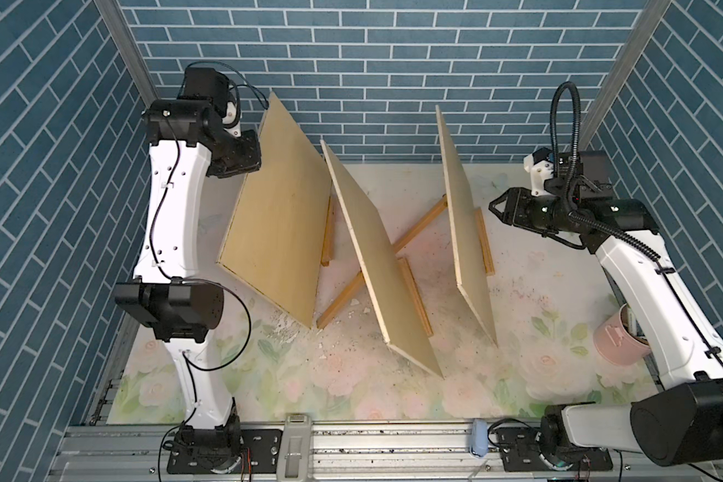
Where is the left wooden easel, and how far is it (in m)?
(328, 249), 0.967 m
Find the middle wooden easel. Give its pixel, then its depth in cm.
(330, 251), 96.3 cm
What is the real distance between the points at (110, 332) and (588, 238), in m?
0.972
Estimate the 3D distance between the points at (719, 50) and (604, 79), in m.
0.308
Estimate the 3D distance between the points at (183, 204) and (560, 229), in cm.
55.5
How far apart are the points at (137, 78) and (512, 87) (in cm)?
95.8
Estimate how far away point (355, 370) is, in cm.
85.3
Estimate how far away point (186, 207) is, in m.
0.508
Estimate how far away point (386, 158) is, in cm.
126.5
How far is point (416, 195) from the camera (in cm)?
115.9
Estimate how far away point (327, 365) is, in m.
0.856
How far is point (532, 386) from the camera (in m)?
0.833
